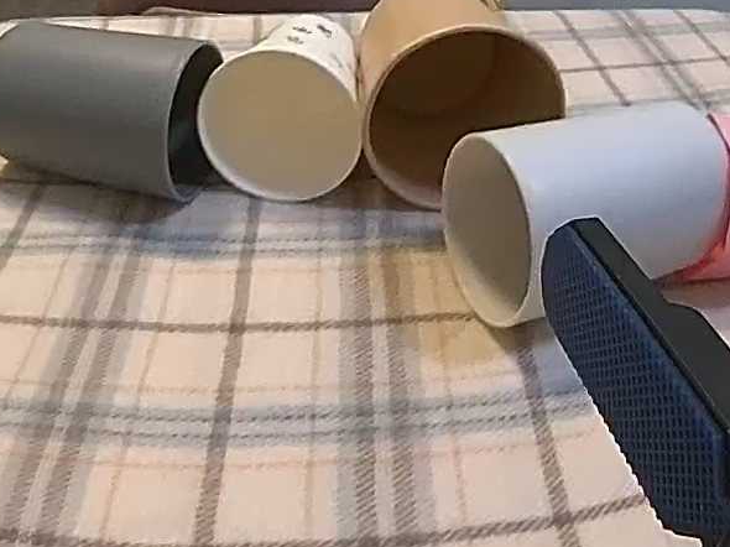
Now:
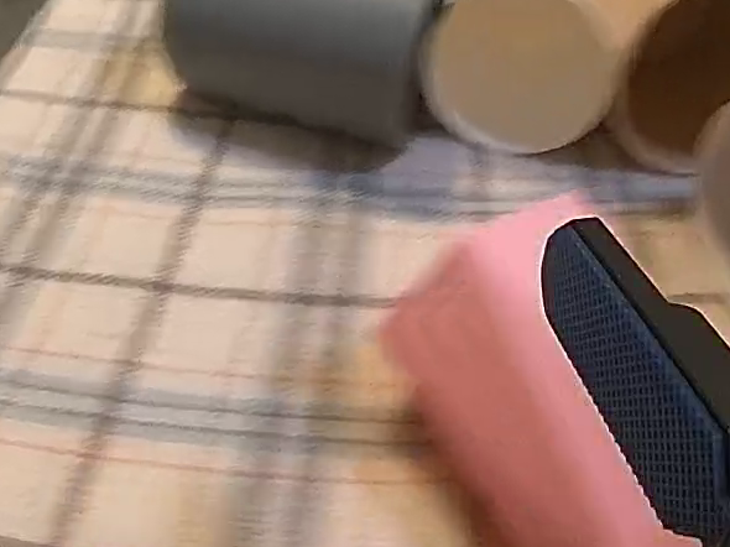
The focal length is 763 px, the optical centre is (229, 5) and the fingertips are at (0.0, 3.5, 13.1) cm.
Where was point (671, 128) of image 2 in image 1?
[428, 168]
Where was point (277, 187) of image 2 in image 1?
[73, 237]
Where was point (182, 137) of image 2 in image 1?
[1, 200]
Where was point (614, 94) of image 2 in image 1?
[364, 143]
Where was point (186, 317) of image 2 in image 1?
out of view
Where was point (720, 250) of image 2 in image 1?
[468, 273]
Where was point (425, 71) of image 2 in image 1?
[201, 134]
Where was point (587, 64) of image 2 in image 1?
[342, 118]
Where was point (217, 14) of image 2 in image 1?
[15, 93]
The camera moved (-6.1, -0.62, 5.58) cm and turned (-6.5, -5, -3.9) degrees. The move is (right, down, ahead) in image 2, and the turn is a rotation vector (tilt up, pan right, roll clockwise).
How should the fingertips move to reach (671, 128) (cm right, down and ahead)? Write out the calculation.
Match in image 1: (428, 168)
Lens distortion: too large to triangulate
Estimated depth ≈ 28.0 cm
Right of the camera ≈ 18.6 cm
Down from the camera ≈ 5.2 cm
From the fingertips = (right, down, depth) − fingertips = (18.6, 5.2, 28.0) − (0.0, 3.5, 13.1) = (18.6, 1.7, 14.9) cm
Between the fingers? no
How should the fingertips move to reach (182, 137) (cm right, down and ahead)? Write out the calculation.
Match in image 1: (1, 200)
Lens distortion: too large to triangulate
Estimated depth ≈ 29.4 cm
Right of the camera = (x − centre x) × depth / focal length = (182 − 229) × 29.4 / 763 = -1.8 cm
Down from the camera = (y − centre y) × depth / focal length = (137 − 5) × 29.4 / 763 = 5.1 cm
From the fingertips = (right, down, depth) − fingertips = (-1.8, 5.1, 29.4) − (0.0, 3.5, 13.1) = (-1.8, 1.6, 16.3) cm
Between the fingers? no
